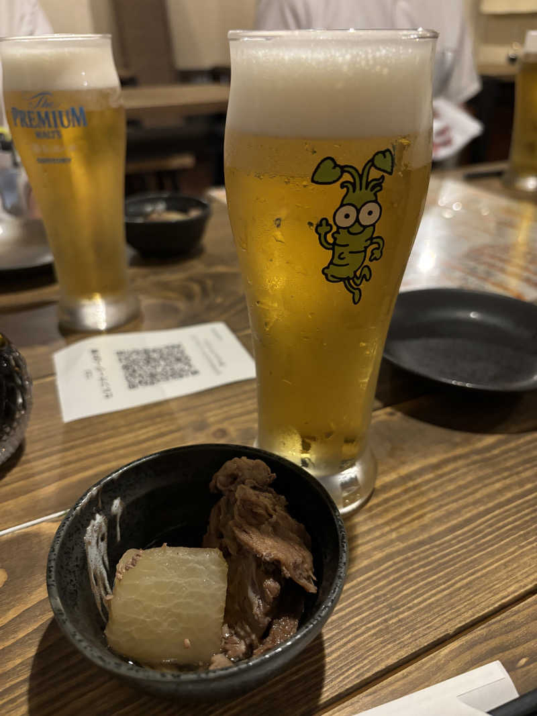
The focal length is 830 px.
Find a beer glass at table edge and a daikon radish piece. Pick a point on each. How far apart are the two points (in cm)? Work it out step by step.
Beer glass at table edge: pixel (324, 226), depth ≈ 29.3 cm
Daikon radish piece: pixel (168, 605), depth ≈ 26.7 cm
Offset across the image ≈ 13.7 cm
Depth offset = 29.3 - 26.7 = 2.6 cm
Straight-line distance = √(offset across the image² + depth offset²) = √(13.7² + 2.6²) = 13.9 cm
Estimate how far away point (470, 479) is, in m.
0.366
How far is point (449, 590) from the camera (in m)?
0.309
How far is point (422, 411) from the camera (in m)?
0.415
